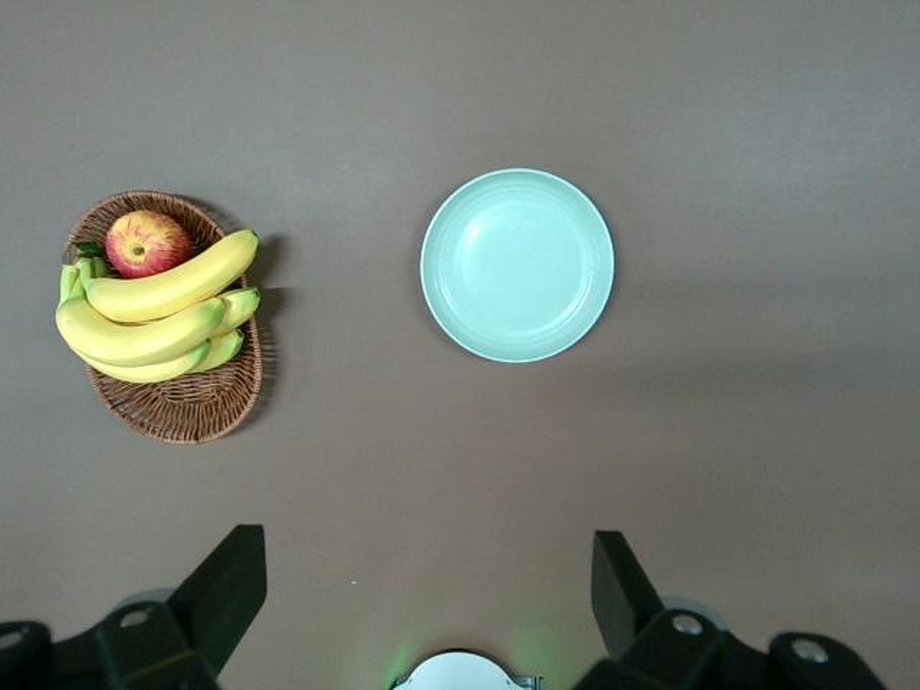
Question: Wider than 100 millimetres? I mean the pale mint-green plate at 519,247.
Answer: Yes.

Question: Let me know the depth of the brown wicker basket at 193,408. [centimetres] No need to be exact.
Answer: 65 centimetres.

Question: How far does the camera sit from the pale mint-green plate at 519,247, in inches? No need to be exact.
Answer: 23 inches.

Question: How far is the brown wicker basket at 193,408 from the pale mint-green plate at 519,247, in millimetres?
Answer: 419 millimetres.

